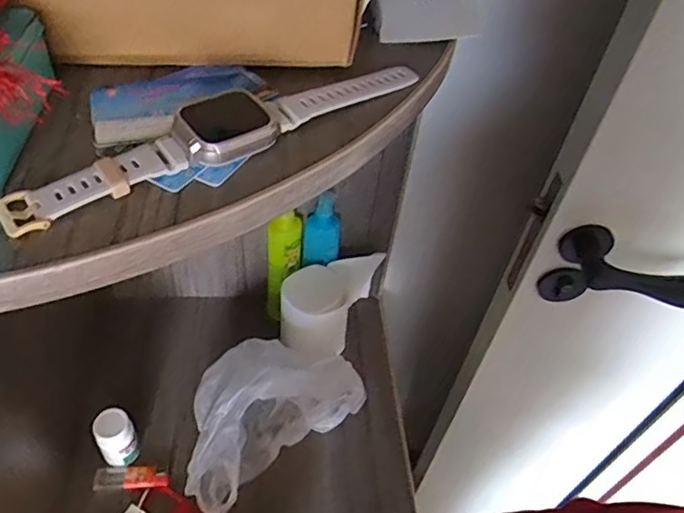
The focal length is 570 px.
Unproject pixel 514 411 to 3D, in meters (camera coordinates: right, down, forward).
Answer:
(0.297, 0.267, 1.000)

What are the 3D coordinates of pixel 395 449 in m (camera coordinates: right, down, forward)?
(0.063, 0.232, 0.692)

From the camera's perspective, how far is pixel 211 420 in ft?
1.956

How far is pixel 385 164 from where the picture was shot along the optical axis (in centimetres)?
64.1

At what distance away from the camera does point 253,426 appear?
0.654 meters

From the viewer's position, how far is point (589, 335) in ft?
2.766

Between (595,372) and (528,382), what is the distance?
10.5 cm

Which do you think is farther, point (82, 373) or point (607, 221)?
point (82, 373)

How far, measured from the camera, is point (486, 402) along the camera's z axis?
39.33 inches

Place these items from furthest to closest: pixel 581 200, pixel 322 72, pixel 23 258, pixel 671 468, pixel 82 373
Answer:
pixel 671 468, pixel 82 373, pixel 581 200, pixel 322 72, pixel 23 258

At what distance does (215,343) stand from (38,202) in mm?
576

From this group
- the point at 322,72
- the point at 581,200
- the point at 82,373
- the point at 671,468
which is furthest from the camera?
the point at 671,468

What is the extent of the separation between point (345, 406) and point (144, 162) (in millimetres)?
463

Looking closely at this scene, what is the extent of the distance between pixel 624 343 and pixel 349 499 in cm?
46.9

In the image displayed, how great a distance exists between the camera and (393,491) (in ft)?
2.169

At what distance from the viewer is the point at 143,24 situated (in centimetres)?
31.3

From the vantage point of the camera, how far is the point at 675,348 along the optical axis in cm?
83.1

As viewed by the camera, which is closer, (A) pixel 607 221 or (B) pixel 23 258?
(B) pixel 23 258

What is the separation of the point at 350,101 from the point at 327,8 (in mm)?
53

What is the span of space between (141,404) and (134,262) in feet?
1.807

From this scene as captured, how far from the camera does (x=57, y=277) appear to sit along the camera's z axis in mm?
232

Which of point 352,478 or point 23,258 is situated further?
point 352,478

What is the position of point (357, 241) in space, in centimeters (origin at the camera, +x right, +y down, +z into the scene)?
(2.0, -2.0, 73.7)
